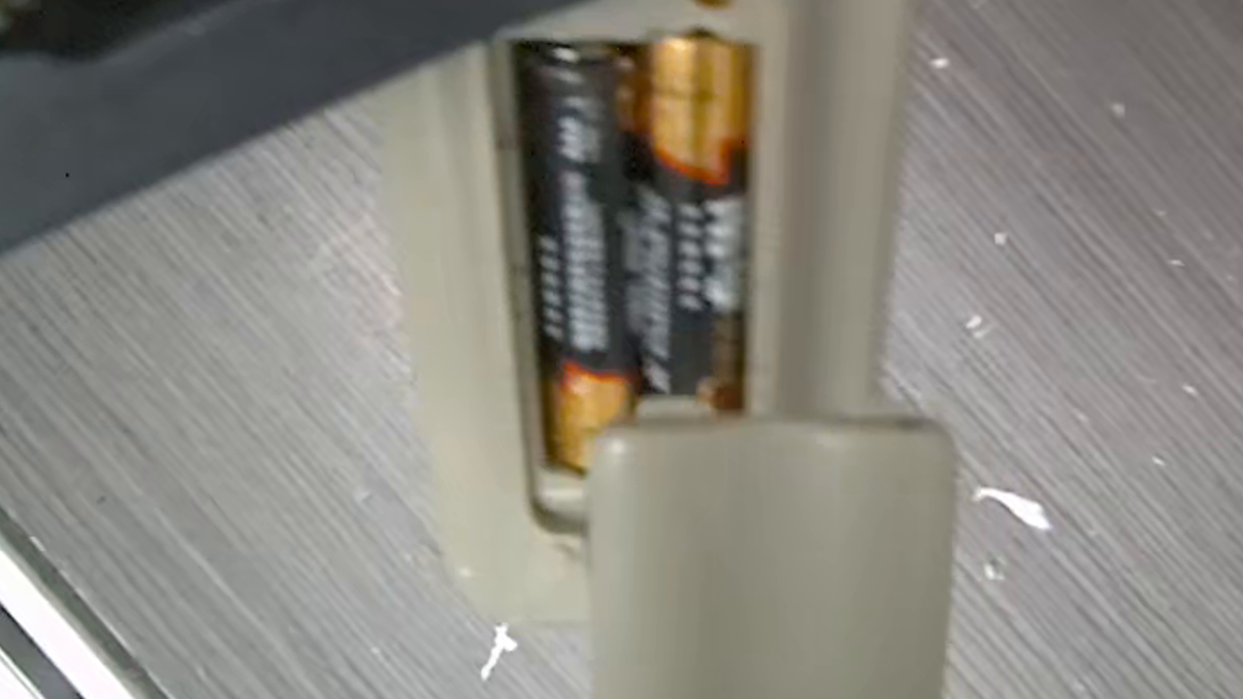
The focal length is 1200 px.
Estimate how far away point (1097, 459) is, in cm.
25.0
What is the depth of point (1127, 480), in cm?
25.0
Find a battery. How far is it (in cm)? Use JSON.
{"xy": [571, 77], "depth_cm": 10.2}
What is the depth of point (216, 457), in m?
0.275
